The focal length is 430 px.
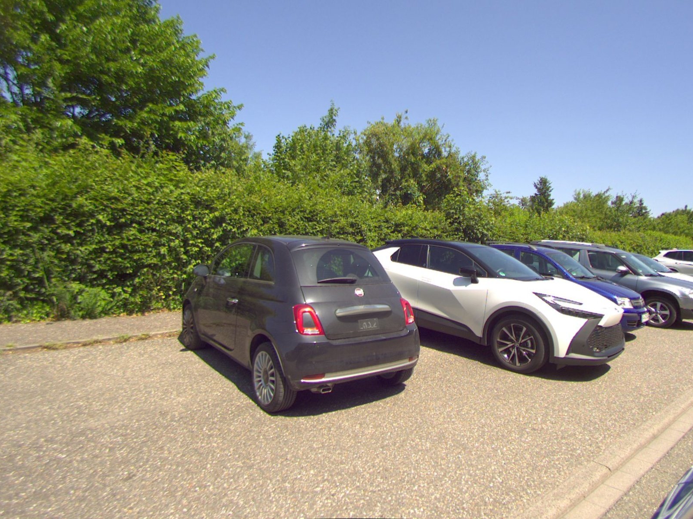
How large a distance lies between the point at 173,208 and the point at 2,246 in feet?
7.99

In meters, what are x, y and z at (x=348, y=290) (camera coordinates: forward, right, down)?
(3.90, 0.02, 0.27)

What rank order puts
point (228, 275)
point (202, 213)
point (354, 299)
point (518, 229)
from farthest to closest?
point (518, 229), point (202, 213), point (228, 275), point (354, 299)

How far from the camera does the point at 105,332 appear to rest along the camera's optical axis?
19.5 feet

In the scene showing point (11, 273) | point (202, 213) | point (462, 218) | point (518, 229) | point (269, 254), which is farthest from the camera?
point (518, 229)

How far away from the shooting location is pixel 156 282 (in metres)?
7.71

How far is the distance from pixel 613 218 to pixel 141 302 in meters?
27.9

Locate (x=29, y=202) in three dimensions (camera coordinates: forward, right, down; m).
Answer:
(6.49, -4.67, -0.81)

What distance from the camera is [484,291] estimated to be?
220 inches

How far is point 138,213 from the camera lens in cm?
744

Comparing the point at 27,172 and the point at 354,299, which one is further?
the point at 27,172

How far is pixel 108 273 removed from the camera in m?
7.13

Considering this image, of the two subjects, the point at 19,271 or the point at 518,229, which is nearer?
the point at 19,271

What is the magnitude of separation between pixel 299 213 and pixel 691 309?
27.0ft

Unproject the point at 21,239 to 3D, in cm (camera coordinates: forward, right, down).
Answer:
(639, -471, -28)

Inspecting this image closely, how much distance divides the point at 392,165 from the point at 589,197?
750 inches

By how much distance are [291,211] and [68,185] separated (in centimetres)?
393

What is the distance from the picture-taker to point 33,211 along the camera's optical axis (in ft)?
21.4

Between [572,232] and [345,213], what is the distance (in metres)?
11.3

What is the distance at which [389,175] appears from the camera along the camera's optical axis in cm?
1745

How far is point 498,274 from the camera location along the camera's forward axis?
5580mm

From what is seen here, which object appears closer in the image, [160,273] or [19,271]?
[19,271]

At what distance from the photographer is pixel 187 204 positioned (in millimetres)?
7935
